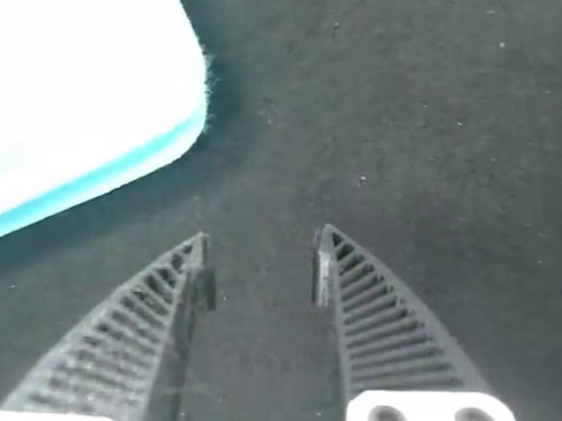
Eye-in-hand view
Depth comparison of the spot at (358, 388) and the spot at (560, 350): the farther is the spot at (560, 350).
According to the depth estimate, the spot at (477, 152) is 18.9 cm from the camera.
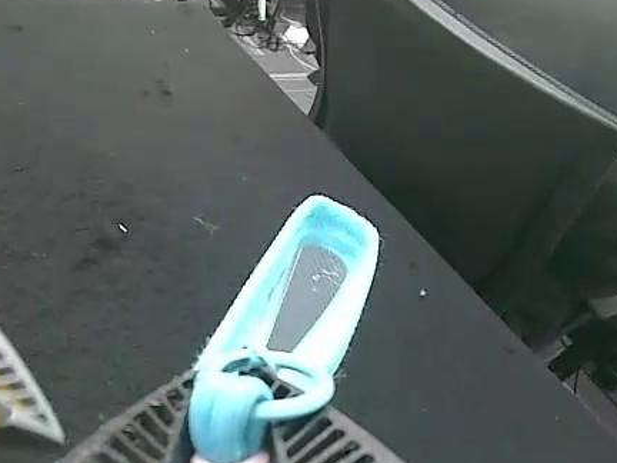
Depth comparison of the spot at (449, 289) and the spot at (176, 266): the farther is the spot at (449, 289).
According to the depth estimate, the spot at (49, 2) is 62.6 cm from the camera.
